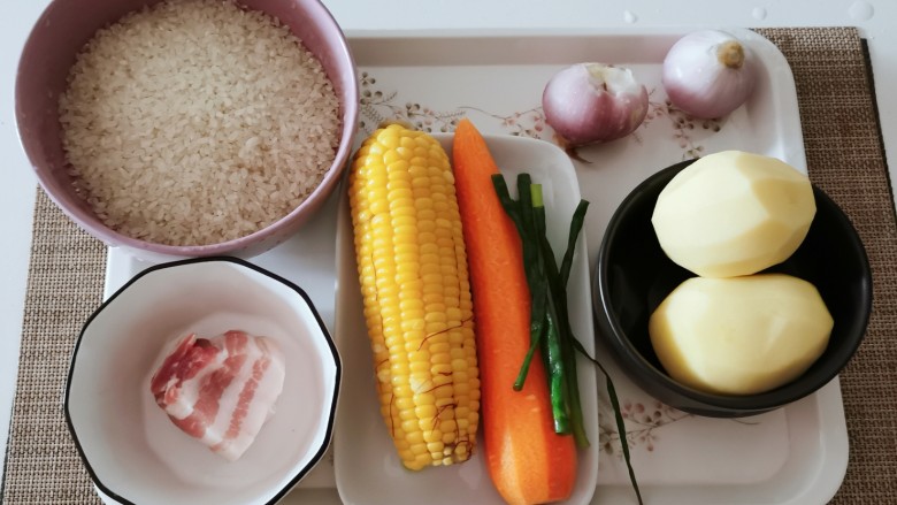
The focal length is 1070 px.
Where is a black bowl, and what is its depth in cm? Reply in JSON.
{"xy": [659, 275], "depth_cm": 56.8}
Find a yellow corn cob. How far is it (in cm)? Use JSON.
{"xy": [414, 293], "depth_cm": 53.2}
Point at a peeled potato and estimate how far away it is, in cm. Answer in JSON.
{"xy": [741, 331], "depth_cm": 50.3}
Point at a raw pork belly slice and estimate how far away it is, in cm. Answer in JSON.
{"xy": [221, 388], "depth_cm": 54.5}
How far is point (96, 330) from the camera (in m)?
0.53
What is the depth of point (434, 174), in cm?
55.8
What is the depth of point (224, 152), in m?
0.55
